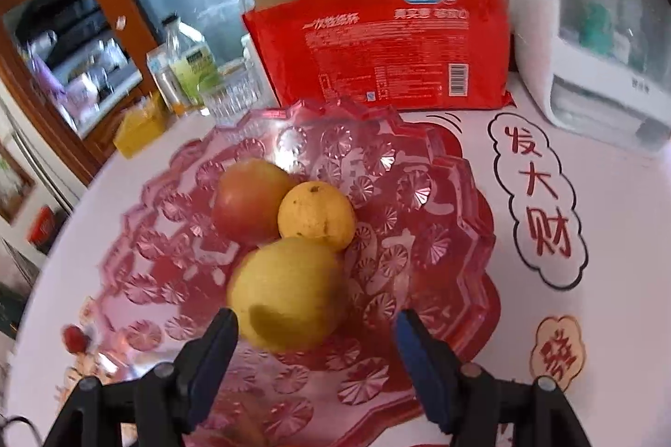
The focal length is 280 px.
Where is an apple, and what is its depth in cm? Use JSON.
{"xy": [251, 190], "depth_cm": 19.3}
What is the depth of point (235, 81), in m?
0.387
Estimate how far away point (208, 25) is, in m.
0.392
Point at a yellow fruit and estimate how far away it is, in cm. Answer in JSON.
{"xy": [316, 211], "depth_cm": 17.9}
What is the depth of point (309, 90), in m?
0.285
